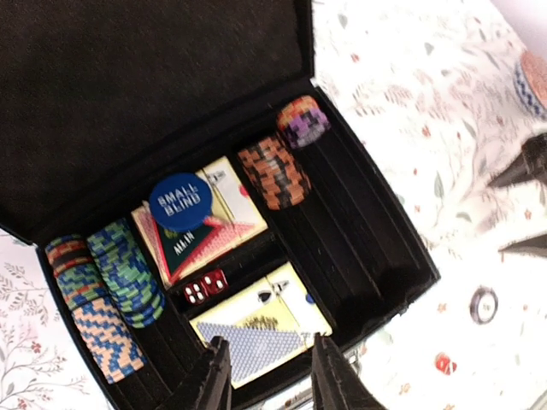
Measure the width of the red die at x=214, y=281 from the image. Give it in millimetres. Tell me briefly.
19 millimetres wide.

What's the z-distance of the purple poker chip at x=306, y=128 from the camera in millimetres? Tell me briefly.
221 millimetres.

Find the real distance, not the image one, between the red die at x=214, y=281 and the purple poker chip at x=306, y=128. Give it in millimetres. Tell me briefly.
About 138 millimetres.

